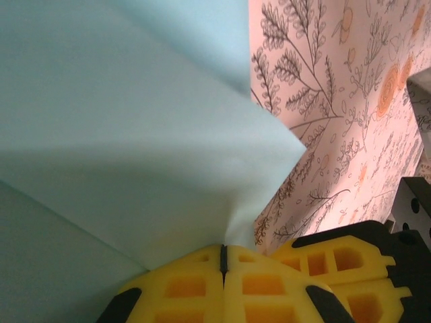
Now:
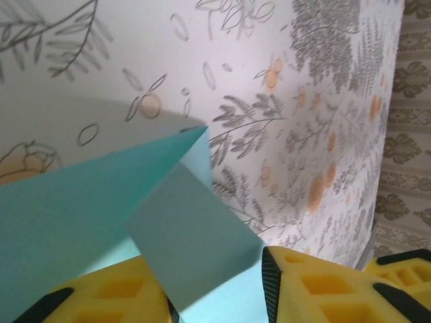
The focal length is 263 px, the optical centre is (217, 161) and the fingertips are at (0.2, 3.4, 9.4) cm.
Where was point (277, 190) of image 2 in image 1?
[353, 59]
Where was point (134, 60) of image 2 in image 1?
out of view
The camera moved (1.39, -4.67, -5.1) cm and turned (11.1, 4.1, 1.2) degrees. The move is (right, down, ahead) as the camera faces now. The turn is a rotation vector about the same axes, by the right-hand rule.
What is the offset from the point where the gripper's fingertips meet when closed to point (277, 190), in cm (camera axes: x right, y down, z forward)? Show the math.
Match in image 1: (353, 59)
Lens distortion: small
With the camera's turn undone = (353, 59) rotated by (-11.1, -4.1, -1.2) degrees = (322, 114)
Parallax in y = 114 - 190 = -76 px
Pixels from centre = 114 - 161 = -47 px
Depth = (focal length · move down - pixels from centre · move ahead) / parallax = (263 · (-4.67) - (-47) · (-5.1)) / (-76) = (-1228.21 - 239.7) / (-76) = -1467.91 / (-76) = 19.3 cm
Right of the camera = (x - centre x) · depth / focal length = (277 - 217) · 19.3 / 263 = 4.4 cm
Down from the camera = (y - centre y) · depth / focal length = (190 - 161) · 19.3 / 263 = 2.1 cm
Offset = (right, down, depth) - fingertips = (4.4, 2.1, 19.3) - (0.2, 3.4, 9.4) = (4.2, -1.3, 9.9) cm
Is that point where the fingertips would close? no
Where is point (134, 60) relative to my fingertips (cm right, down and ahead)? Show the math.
Match in image 1: out of view, so can't triangulate
Depth ≈ 9.2 cm
Right of the camera = (x - centre x) · depth / focal length = (134 - 217) · 9.2 / 263 = -2.9 cm
Down from the camera = (y - centre y) · depth / focal length = (60 - 161) · 9.2 / 263 = -3.5 cm
Offset = (right, down, depth) - fingertips = (-2.9, -3.5, 9.2) - (0.2, 3.4, 9.4) = (-3.1, -6.9, -0.2) cm
Is that point where the fingertips would close? no
